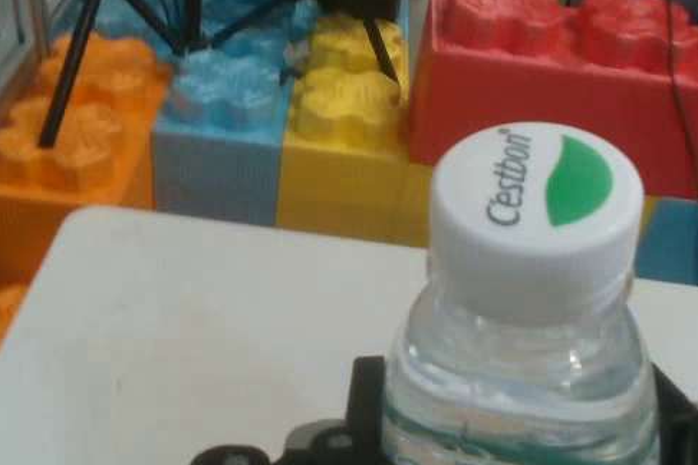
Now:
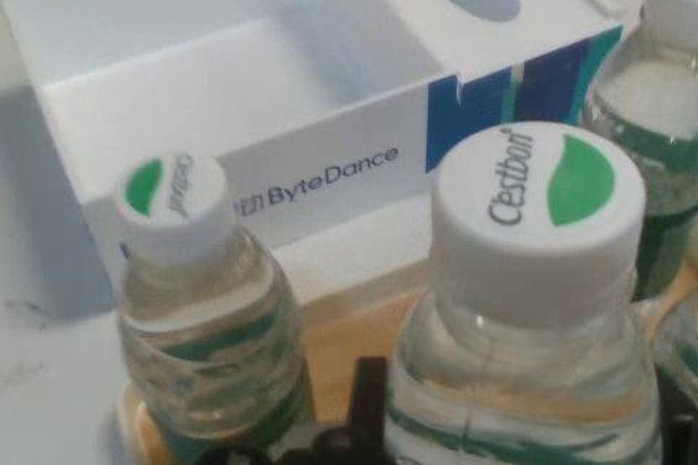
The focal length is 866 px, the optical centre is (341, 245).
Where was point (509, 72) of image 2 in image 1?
out of view
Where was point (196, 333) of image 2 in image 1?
out of view
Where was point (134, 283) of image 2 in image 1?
out of view
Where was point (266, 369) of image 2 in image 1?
out of view
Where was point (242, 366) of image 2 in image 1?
out of view
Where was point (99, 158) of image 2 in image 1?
out of view
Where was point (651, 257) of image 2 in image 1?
out of view
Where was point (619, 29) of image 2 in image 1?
out of view
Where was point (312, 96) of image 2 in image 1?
out of view
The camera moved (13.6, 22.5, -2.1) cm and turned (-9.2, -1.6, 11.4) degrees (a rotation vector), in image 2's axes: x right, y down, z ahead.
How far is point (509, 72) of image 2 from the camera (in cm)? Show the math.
Match in image 1: out of view, so can't triangulate
Depth by eye ≈ 45.3 cm
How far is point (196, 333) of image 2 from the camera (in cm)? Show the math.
Match in image 1: out of view, so can't triangulate
Depth by eye ≈ 25.9 cm
